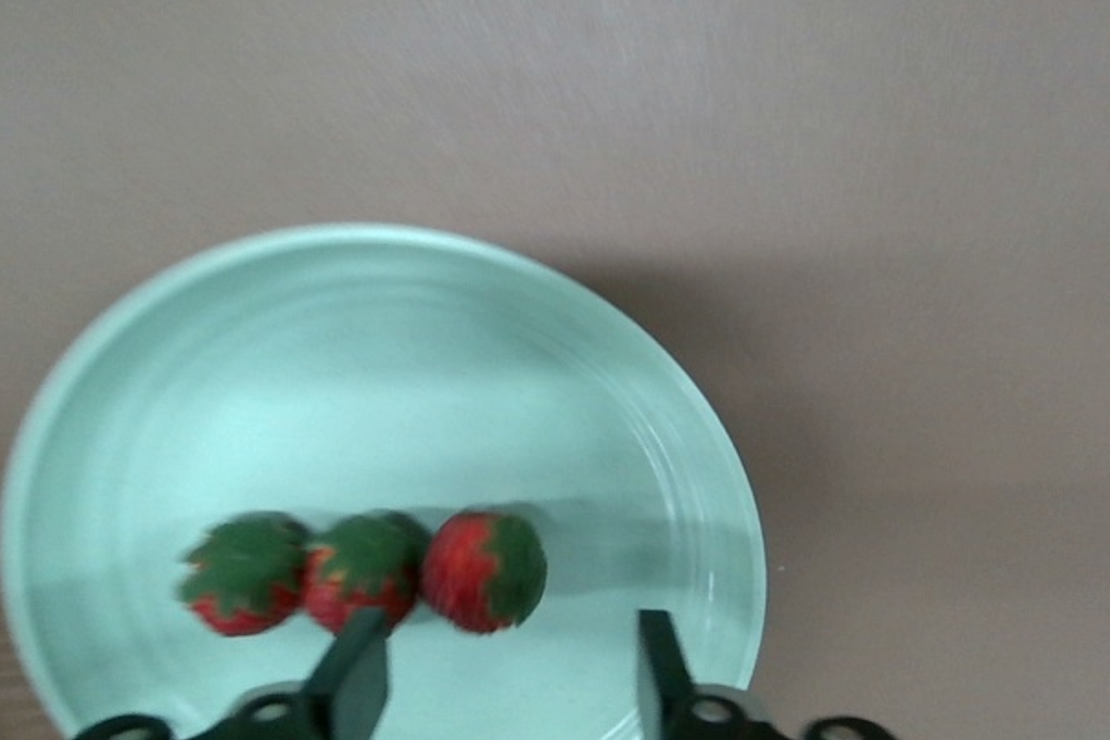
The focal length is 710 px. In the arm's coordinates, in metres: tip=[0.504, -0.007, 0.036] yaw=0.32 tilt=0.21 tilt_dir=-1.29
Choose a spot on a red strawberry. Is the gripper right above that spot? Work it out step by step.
Red strawberry: pixel (486, 559)
Going straight down, the gripper lands at: (515, 599)
Error right in the image ≈ -0.007 m
Error up in the image ≈ 0.011 m
Image right, in the arm's axes = (cos(yaw), sin(yaw)) = (cos(0.32), sin(0.32)) = (0.949, 0.315)
Image up, in the arm's axes = (-sin(yaw), cos(yaw)) = (-0.315, 0.949)
Move = error right × image right + error up × image up = -0.007 × (0.949, 0.315) + 0.011 × (-0.315, 0.949) = (-0.010, 0.008) m
Target = tip + move = (0.504, -0.007) + (-0.010, 0.008) = (0.494, 0.001) m
Distance to move = √((-0.010)² + 0.008²) = 0.013 m
Lined up (within 0.02 m)? 0.013 < 0.02, so yes
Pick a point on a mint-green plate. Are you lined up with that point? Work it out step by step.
Mint-green plate: pixel (323, 372)
Going straight down, the gripper lands at: (515, 599)
Error right in the image ≈ -0.051 m
Error up in the image ≈ 0.054 m
Image right, in the arm's axes = (cos(yaw), sin(yaw)) = (cos(0.32), sin(0.32)) = (0.949, 0.315)
Image up, in the arm's axes = (-sin(yaw), cos(yaw)) = (-0.315, 0.949)
Move = error right × image right + error up × image up = -0.051 × (0.949, 0.315) + 0.054 × (-0.315, 0.949) = (-0.065, 0.035) m
Target = tip + move = (0.504, -0.007) + (-0.065, 0.035) = (0.439, 0.028) m
Distance to move = √((-0.065)² + 0.035²) = 0.074 m
Lined up (within 0.02 m)? 0.074 ≥ 0.02, so no
